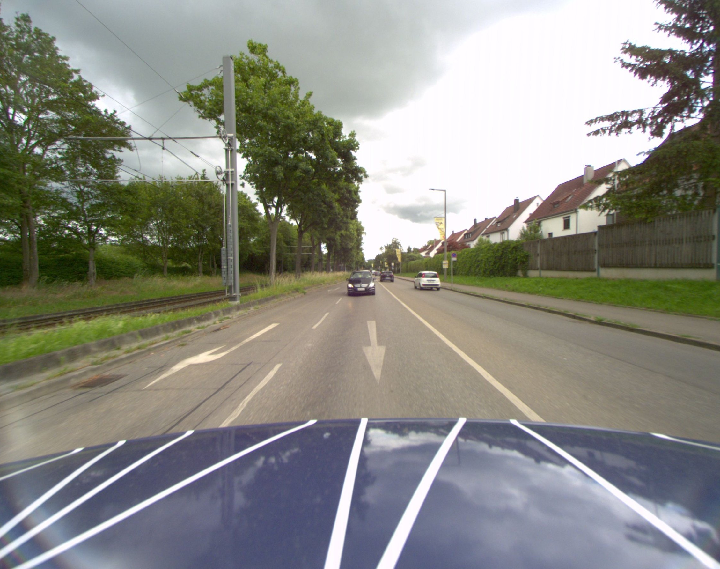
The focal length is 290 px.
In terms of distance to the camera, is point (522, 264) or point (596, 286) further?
point (522, 264)

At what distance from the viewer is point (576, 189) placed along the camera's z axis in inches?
1348

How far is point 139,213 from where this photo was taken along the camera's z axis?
21638 mm

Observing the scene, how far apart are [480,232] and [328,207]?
50717 mm

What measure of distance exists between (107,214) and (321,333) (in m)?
19.2

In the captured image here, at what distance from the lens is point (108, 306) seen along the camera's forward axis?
53.5 feet

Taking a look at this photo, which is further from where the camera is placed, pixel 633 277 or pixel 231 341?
pixel 633 277

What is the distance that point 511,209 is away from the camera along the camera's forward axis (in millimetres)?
51385

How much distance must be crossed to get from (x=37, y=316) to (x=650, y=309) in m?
23.9

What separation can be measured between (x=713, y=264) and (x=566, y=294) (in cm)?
494

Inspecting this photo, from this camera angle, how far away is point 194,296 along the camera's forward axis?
22988mm

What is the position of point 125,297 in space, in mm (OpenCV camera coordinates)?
(-14847, 789, 18728)

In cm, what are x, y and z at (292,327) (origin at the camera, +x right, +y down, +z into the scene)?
(-207, 130, 907)

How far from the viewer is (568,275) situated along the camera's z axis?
1684 cm

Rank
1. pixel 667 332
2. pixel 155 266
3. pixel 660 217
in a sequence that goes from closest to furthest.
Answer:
pixel 667 332 < pixel 660 217 < pixel 155 266

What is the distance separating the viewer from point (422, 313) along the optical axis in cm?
1144

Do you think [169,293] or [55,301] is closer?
[55,301]

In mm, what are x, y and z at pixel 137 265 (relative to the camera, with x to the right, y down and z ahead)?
(-19579, -1678, 25934)

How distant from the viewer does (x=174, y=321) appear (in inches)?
324

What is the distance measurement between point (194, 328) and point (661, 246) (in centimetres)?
1705

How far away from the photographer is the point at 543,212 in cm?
3756

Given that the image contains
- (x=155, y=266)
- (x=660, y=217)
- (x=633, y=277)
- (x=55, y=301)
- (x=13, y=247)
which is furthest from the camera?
(x=155, y=266)

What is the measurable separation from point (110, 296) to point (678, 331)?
86.0 feet
